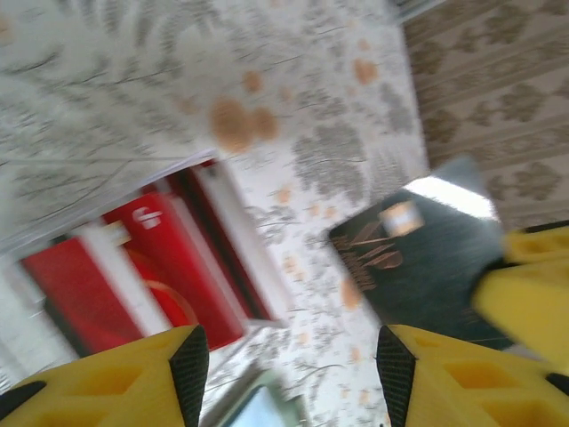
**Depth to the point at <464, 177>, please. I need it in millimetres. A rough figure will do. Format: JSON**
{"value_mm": 110}

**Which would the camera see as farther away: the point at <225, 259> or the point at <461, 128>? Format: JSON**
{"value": "point at <461, 128>"}

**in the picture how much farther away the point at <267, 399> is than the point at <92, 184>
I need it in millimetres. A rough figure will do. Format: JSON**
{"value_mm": 63}

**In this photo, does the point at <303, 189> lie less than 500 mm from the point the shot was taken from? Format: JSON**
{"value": true}

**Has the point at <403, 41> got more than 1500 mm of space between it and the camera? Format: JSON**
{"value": false}

